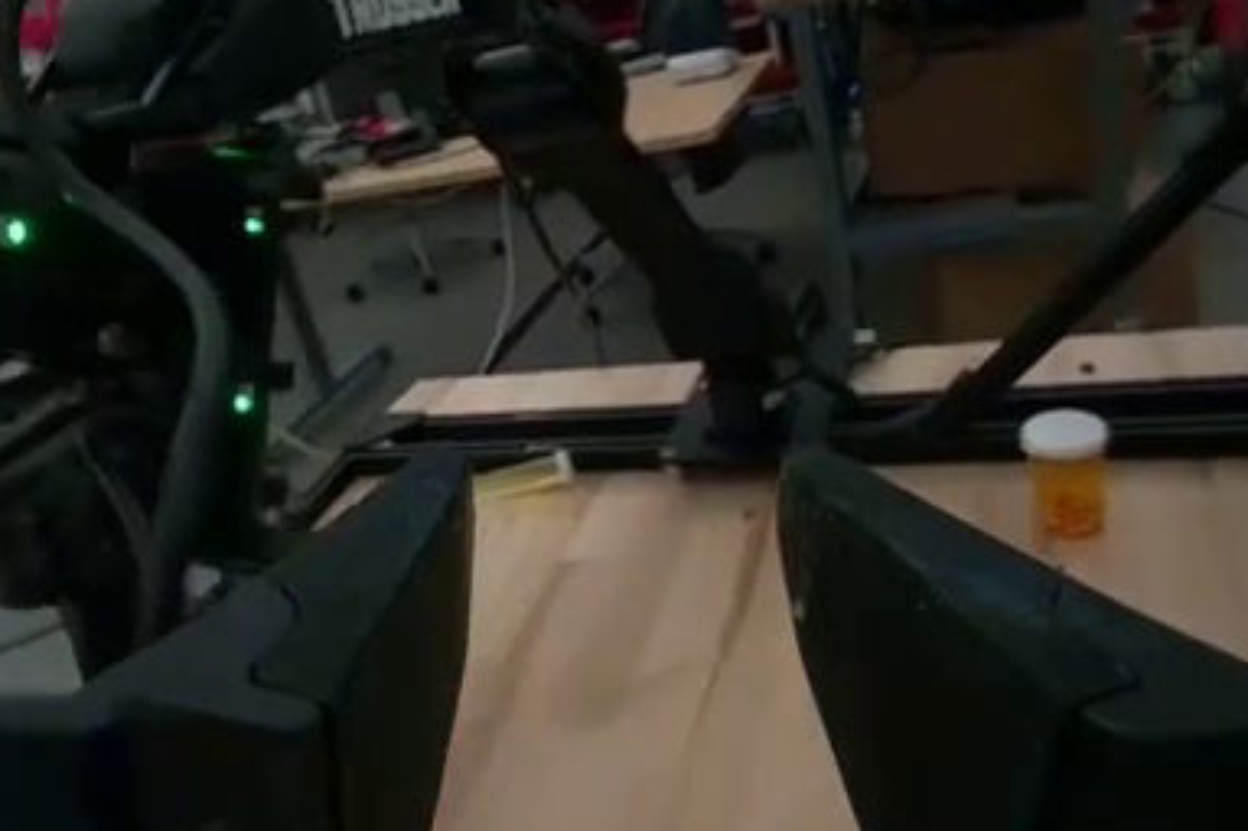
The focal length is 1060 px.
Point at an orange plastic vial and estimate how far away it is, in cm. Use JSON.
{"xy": [1067, 435], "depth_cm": 64.0}
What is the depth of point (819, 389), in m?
0.809
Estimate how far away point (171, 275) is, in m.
0.309
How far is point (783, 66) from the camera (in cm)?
256.1
